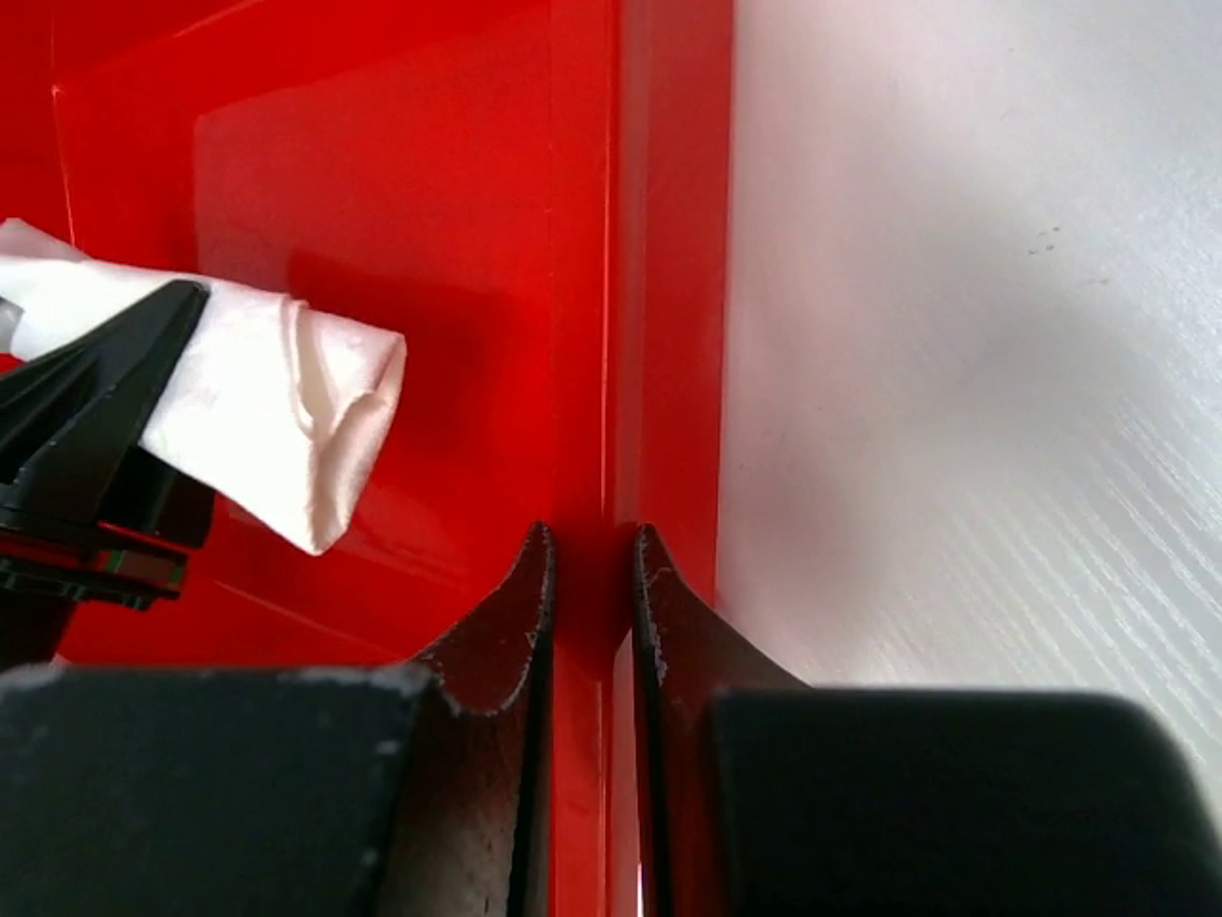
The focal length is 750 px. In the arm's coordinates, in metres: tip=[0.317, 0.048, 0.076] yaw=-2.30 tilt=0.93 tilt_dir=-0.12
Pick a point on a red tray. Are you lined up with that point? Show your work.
Red tray: at (485, 180)
Going straight down, the gripper lands at: (692, 516)
Error right in the image: about -0.082 m
Error up in the image: about 0.087 m
Image right, in the arm's axes = (cos(yaw), sin(yaw)) = (cos(-2.30), sin(-2.30)) = (-0.666, -0.746)
Image up, in the arm's axes = (-sin(yaw), cos(yaw)) = (0.746, -0.666)
Move = error right * image right + error up * image up = -0.082 * (-0.666, -0.746) + 0.087 * (0.746, -0.666) = (0.120, 0.003) m
Goal = tip + move = (0.317, 0.048) + (0.120, 0.003) = (0.437, 0.051) m
Distance to move = sqrt(0.120^2 + 0.003^2) = 0.120 m
Lined up (within 0.02 m)? 0.120 >= 0.02, so no
